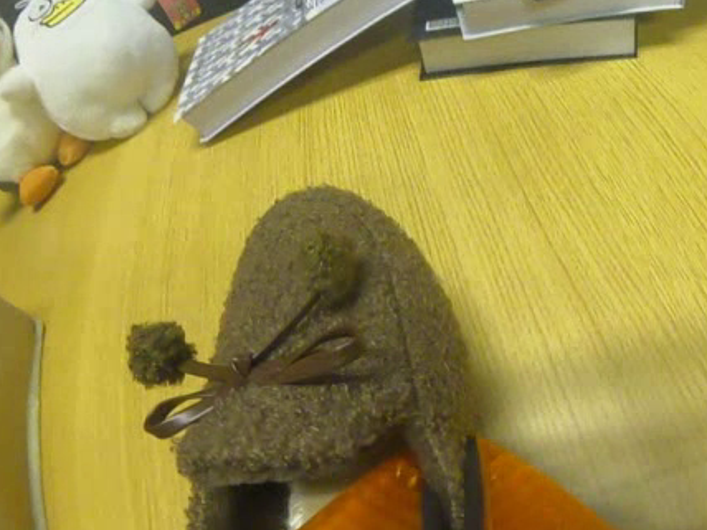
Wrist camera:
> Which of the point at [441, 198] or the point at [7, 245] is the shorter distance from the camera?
point at [441, 198]
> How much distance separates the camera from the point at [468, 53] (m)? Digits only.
0.36
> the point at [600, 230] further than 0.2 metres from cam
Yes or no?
Yes
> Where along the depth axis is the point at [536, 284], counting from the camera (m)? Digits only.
0.27
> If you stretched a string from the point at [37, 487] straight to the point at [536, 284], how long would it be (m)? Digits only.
0.37
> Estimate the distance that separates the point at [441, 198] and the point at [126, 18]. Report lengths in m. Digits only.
0.39
